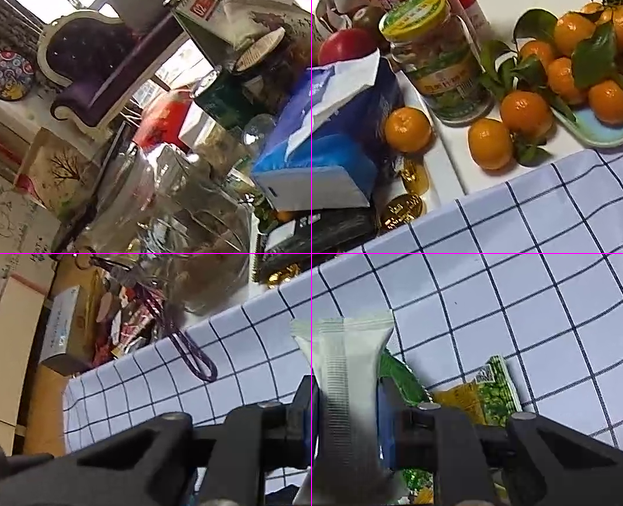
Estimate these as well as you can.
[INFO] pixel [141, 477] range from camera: 0.061 m
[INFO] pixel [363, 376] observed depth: 0.127 m
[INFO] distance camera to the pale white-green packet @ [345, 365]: 0.130 m
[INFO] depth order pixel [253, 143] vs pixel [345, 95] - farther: Pixel [253, 143]
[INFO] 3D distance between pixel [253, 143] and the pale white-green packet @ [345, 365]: 0.375 m
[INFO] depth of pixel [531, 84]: 0.311 m
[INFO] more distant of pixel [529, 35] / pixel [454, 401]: Pixel [529, 35]
